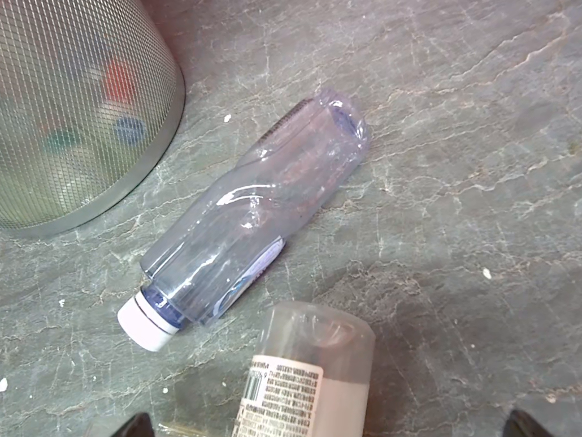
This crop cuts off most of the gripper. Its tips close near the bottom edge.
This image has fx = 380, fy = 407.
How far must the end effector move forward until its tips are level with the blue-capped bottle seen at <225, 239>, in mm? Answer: Around 125 millimeters forward.
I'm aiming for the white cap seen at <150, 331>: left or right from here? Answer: Left, that's it.
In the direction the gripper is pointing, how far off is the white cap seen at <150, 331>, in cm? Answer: About 10.3 centimeters.
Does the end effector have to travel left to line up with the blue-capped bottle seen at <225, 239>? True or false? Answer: True
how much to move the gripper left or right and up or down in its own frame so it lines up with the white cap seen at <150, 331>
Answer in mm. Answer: The gripper should go 94 millimeters left and 62 millimeters down.
